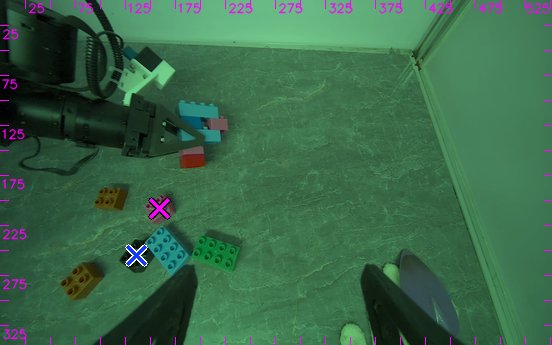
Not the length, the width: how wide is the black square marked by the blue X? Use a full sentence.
In reality, the black square marked by the blue X is 37 millimeters wide.
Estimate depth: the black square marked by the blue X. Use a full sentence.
The black square marked by the blue X lies at roughly 281 millimeters from the camera.
